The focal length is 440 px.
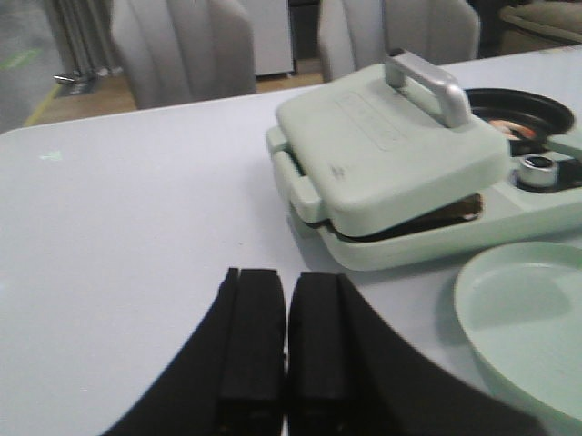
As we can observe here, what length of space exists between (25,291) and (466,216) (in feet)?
1.42

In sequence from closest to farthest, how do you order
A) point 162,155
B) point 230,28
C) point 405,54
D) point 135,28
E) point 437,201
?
point 437,201 < point 405,54 < point 162,155 < point 135,28 < point 230,28

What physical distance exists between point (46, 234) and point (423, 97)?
0.45 metres

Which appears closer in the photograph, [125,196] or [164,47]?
[125,196]

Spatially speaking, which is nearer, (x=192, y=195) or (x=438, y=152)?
(x=438, y=152)

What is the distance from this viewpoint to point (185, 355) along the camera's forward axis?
0.252ft

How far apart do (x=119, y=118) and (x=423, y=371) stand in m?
0.86

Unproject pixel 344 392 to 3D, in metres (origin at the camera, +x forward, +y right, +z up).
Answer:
(0.076, 0.009, -0.033)

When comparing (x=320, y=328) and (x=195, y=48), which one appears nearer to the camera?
(x=320, y=328)

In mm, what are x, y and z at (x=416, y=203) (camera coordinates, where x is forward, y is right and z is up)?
(371, 103, -5)

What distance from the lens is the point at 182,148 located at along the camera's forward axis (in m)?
0.71

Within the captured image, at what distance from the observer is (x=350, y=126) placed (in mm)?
459

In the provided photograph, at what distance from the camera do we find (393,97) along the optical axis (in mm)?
479

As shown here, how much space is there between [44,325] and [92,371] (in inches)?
3.27

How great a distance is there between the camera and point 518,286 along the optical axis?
39.7 cm

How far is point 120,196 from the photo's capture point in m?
0.59

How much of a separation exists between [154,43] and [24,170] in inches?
39.42

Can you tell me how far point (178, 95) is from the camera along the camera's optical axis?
5.448 ft

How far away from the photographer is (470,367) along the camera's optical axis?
339mm

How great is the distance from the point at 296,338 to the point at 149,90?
5.204 ft

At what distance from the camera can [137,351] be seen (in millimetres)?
376

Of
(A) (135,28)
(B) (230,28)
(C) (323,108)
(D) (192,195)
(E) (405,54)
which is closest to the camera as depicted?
(E) (405,54)

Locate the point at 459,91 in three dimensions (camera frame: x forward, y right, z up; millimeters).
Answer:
(393, 147, 93)
